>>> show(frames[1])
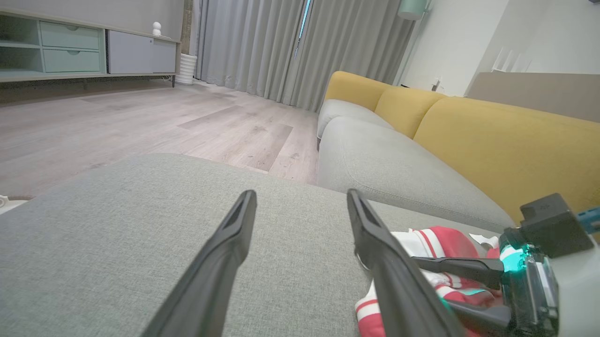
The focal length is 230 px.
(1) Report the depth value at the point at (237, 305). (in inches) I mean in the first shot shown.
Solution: 7.6
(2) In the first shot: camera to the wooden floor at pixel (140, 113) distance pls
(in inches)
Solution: 61.9
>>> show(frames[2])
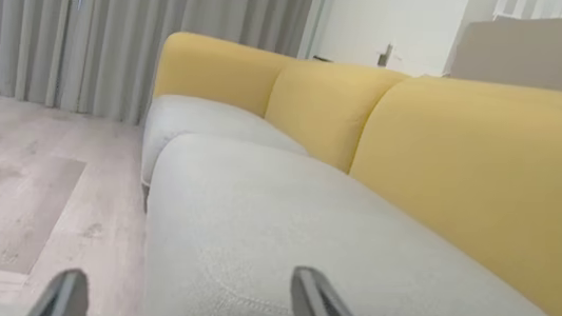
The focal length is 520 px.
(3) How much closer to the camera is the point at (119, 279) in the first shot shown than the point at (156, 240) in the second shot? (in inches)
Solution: 28.3
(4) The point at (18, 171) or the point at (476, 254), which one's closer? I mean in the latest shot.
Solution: point at (476, 254)
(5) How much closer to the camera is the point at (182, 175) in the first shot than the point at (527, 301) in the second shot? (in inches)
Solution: 18.9
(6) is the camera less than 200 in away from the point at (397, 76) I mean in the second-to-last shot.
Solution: Yes
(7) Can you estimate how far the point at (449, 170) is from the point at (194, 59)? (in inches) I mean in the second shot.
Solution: 70.8
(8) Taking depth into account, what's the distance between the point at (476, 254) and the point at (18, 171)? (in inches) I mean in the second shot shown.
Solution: 61.7
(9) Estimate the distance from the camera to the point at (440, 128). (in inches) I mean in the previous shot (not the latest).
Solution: 51.0
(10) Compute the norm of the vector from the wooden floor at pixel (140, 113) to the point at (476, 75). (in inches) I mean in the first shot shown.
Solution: 94.1
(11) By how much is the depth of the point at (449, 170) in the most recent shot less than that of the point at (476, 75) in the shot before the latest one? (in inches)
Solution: 13.3
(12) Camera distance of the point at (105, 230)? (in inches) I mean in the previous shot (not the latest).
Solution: 9.1
